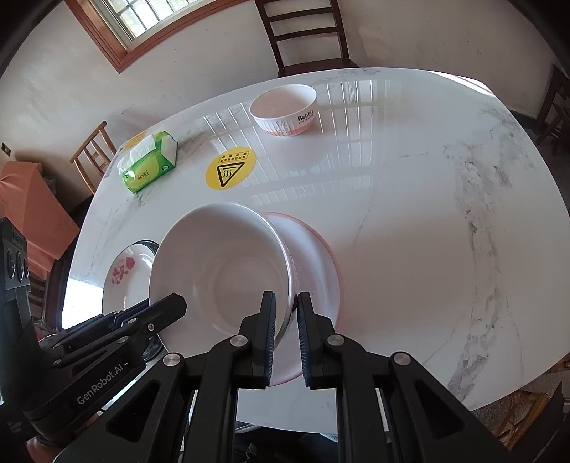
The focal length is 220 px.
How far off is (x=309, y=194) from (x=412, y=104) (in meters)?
0.304

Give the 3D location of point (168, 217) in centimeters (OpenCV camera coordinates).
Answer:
(-21.0, -4.5, 35.8)

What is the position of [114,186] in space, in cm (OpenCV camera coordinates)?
(-51.2, -16.7, 50.3)

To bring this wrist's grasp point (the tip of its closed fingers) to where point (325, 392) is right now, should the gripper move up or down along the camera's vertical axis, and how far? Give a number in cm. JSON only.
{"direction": "down", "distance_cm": 12.5}

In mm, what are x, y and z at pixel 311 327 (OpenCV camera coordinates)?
(12, 36, 89)

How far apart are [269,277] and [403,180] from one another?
0.757ft

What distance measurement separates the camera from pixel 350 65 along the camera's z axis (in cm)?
70.4

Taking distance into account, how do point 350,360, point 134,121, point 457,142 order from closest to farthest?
1. point 350,360
2. point 457,142
3. point 134,121

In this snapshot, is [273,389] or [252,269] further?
[273,389]

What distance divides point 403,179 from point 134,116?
1522 millimetres

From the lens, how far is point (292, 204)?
294 millimetres

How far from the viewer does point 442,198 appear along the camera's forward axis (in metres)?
0.236

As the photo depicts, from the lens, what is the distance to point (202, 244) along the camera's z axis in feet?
0.537

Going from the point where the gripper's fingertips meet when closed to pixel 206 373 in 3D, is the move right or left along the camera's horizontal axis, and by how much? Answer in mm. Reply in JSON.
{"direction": "left", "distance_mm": 27}

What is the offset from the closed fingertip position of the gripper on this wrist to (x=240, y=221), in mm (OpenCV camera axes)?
(-32, -51, 22)

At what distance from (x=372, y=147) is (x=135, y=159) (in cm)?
47.3

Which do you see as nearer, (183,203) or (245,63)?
(183,203)

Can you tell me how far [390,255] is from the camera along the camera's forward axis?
232 millimetres

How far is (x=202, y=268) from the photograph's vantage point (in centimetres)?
17.0

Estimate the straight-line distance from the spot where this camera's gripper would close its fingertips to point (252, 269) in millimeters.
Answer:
49

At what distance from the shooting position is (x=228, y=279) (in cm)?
17.2

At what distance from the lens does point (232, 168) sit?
0.358m

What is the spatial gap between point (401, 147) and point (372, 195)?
109 mm

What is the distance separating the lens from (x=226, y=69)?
83.6 cm

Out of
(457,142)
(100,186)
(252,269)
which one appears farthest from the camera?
(100,186)

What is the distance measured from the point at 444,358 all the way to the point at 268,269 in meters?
0.217

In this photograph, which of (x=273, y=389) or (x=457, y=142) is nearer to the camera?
(x=273, y=389)
